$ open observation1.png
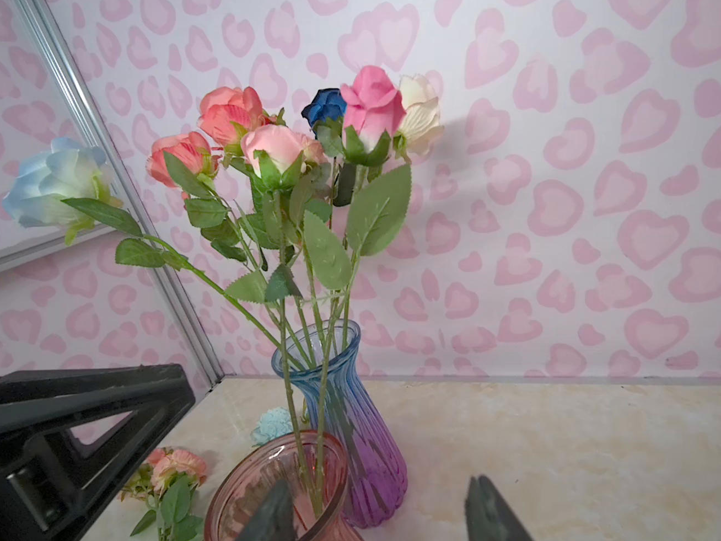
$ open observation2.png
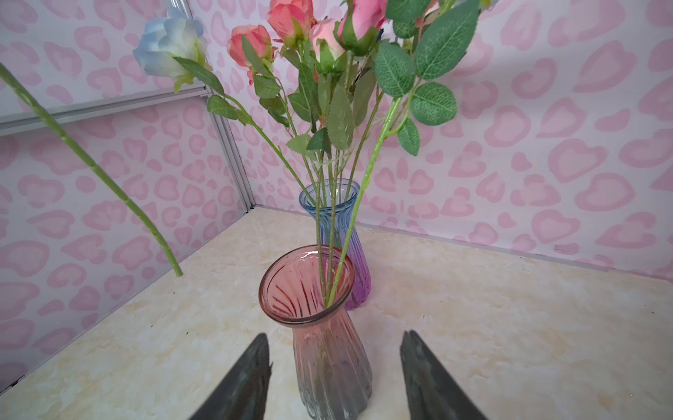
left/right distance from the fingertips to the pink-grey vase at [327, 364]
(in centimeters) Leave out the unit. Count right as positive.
-0.5

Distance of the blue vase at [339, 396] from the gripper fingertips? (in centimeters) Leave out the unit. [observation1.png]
31.1

